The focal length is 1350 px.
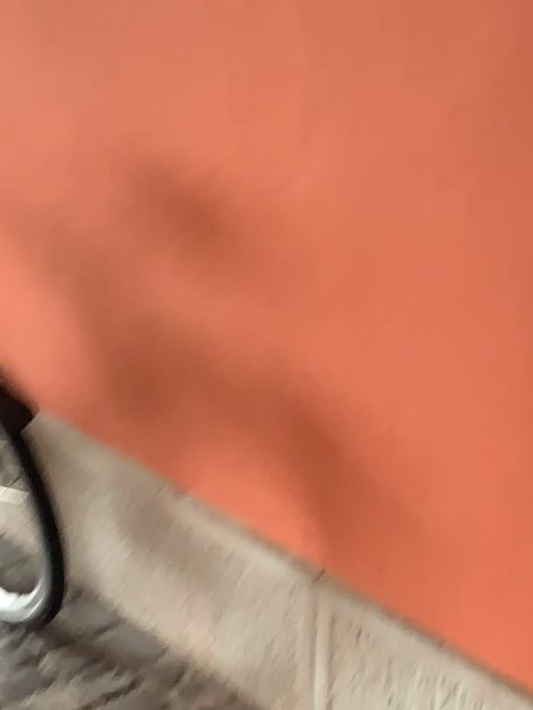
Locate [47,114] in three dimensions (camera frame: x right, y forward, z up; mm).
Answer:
(-368, 2285, 399)

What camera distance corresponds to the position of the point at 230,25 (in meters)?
1.90

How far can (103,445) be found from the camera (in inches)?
95.2

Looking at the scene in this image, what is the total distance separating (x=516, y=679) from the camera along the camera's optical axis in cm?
181

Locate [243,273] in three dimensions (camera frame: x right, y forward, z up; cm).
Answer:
(-3, 202, 12)

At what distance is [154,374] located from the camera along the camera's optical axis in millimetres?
2259

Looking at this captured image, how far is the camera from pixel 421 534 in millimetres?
1883

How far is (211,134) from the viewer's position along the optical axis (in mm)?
1992

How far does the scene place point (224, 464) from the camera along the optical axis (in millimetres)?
2175

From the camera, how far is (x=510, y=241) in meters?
1.64

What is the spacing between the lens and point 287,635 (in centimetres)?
214

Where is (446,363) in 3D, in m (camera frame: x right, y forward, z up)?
(0.23, 1.77, -0.01)
